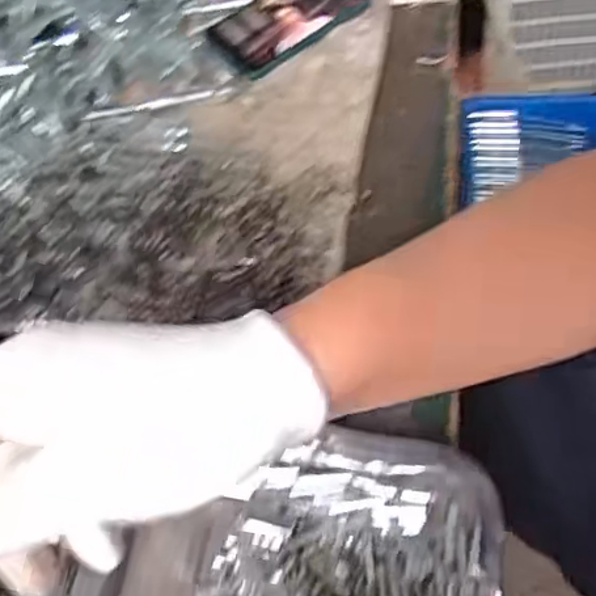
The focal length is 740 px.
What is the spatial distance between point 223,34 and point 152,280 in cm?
29.8

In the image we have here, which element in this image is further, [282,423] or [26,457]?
[282,423]

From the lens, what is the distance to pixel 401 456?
1.250 feet

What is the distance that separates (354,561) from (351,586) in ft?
0.045

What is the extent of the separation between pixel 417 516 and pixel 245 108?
37.5cm

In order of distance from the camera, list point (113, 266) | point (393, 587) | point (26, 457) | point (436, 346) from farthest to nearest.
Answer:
point (113, 266) → point (393, 587) → point (436, 346) → point (26, 457)

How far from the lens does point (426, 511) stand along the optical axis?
1.242 feet

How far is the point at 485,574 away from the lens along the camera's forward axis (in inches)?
13.88

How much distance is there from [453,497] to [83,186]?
1.102 ft

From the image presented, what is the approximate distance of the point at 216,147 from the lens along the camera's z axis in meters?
0.583

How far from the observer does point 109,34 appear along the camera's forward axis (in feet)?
2.139

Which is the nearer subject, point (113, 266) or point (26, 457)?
point (26, 457)

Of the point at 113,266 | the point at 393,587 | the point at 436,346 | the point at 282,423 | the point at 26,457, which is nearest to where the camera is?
the point at 26,457

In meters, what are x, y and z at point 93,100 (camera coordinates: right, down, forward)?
(-0.182, -0.177, 0.629)

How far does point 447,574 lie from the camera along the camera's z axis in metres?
0.359

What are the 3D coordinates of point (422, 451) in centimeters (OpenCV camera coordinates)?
(6.0, 7.3, 38.3)

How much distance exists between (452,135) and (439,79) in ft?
0.256

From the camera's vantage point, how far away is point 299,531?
378 millimetres

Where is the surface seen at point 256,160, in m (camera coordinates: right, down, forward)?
(-0.033, -0.109, 0.565)

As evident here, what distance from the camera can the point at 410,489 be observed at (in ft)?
1.259

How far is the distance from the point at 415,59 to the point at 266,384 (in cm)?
47.6

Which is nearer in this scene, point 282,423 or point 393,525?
point 282,423

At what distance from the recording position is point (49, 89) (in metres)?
0.591
